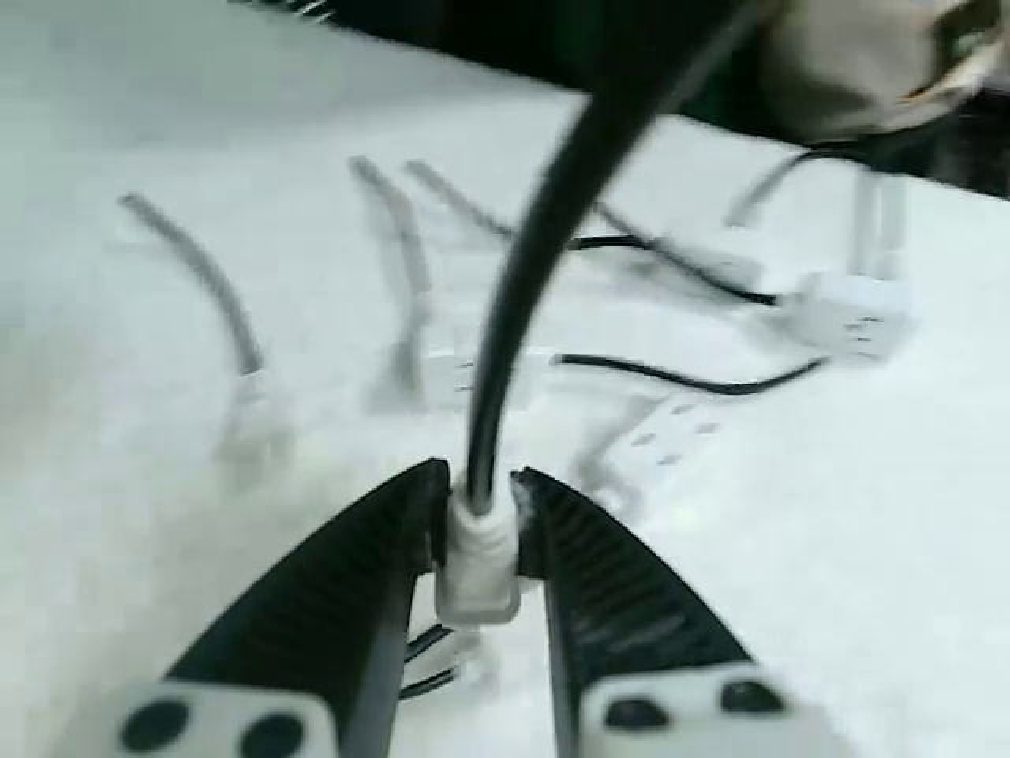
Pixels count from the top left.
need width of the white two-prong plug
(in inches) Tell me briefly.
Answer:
roughly 0.5 in
